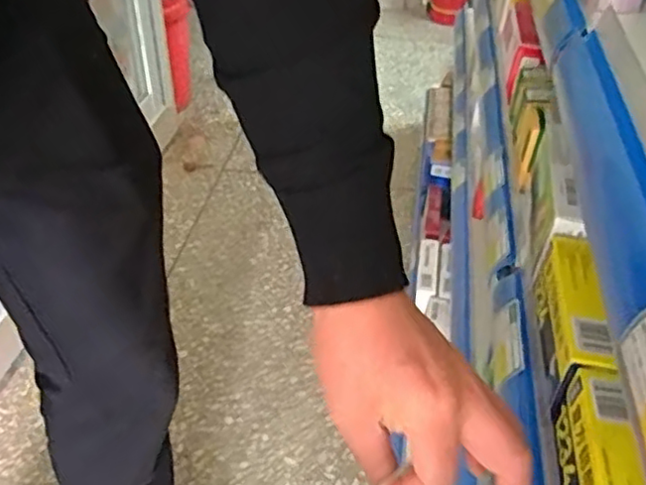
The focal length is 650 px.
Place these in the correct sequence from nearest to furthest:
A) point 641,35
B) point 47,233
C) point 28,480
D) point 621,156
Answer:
1. point 621,156
2. point 641,35
3. point 47,233
4. point 28,480

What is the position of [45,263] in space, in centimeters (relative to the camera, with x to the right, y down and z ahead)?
(-22.4, 1.7, 52.3)

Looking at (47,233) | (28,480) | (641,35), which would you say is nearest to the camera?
(641,35)

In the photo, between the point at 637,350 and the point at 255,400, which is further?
the point at 255,400

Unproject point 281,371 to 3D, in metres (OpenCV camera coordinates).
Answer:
(-0.072, 0.222, 1.122)

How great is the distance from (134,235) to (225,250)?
33.94 inches

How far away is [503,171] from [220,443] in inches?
24.93

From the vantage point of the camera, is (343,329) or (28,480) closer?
(343,329)

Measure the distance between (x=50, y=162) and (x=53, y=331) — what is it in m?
0.156

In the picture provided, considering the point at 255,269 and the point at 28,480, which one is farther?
the point at 255,269

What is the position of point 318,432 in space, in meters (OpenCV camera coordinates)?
(-0.008, 0.304, 1.039)

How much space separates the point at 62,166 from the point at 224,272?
86.1 cm

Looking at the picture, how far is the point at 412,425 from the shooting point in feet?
1.056

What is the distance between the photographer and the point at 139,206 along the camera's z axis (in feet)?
1.724

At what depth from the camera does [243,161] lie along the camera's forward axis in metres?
1.567

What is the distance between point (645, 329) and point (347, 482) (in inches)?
31.74

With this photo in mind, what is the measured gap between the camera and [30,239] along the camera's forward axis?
20.15 inches

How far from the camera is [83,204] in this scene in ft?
1.660

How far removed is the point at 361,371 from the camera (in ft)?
1.070

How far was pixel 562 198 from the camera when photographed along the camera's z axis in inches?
19.42

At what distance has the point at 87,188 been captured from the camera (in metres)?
0.498

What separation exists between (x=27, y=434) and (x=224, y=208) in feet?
2.162

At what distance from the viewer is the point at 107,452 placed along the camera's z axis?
607 millimetres
